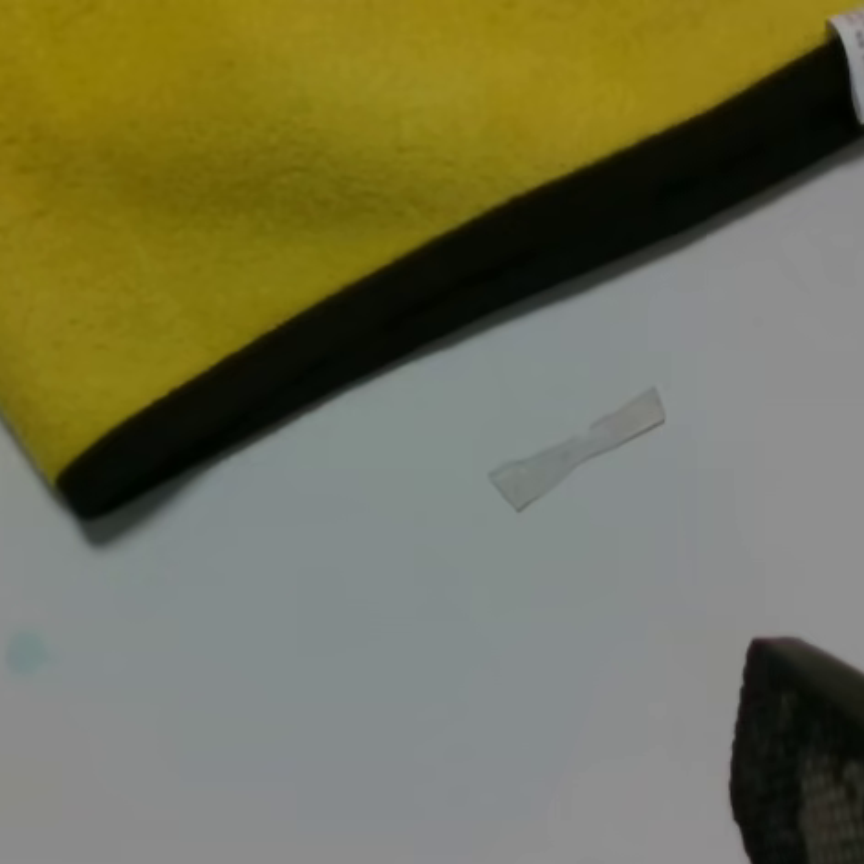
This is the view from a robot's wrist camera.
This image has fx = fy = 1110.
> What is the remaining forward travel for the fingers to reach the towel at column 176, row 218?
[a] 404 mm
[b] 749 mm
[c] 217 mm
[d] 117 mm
d
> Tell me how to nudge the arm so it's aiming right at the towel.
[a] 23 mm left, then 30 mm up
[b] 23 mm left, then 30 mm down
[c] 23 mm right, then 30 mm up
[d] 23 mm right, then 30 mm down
a
